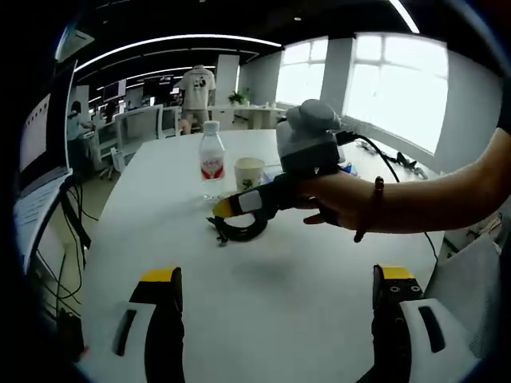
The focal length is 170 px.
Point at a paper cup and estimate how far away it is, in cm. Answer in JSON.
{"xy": [245, 171], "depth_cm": 34.6}
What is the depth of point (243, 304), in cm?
18.7
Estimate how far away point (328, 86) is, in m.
2.58
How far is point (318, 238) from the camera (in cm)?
30.8
